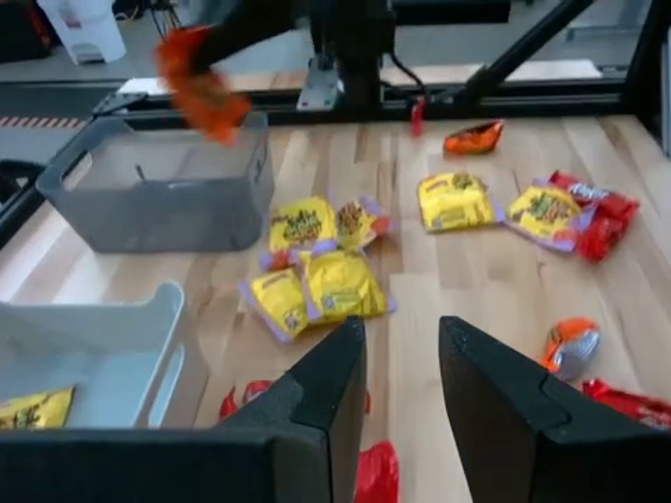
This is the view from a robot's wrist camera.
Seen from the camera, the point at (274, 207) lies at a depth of 19 inches.
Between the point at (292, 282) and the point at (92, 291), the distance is 8 inches.
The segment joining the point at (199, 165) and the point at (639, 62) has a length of 22 inches.
